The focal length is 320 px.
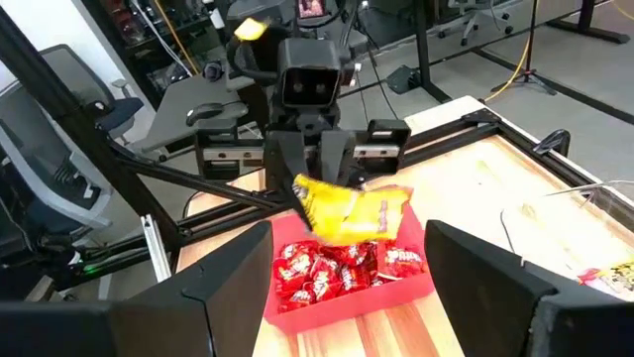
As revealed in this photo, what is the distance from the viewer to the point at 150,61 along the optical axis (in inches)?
132.06

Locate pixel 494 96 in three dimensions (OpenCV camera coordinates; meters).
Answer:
(1.243, -0.591, 2.318)

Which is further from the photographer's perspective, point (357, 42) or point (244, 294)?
point (357, 42)

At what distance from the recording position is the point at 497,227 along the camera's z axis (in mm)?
511

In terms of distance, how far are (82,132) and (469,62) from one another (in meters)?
3.041

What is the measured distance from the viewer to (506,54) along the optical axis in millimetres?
2786

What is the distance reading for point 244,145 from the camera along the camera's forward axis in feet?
0.890

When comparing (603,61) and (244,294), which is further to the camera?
(603,61)

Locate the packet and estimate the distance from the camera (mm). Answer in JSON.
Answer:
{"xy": [354, 214], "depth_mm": 189}

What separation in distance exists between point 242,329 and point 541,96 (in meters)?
2.633

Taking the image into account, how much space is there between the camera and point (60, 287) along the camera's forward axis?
0.687m

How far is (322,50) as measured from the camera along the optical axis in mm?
253

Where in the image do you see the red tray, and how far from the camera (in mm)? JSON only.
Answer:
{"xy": [346, 298], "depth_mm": 422}

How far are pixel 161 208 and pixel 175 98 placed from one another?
0.793 metres

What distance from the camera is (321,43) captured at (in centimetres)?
25.7

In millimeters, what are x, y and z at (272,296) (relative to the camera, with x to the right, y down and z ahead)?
(-76, 177, 483)

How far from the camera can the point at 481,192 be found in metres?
0.575

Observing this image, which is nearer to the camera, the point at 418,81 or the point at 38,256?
the point at 38,256

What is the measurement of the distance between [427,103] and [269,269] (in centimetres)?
261.4
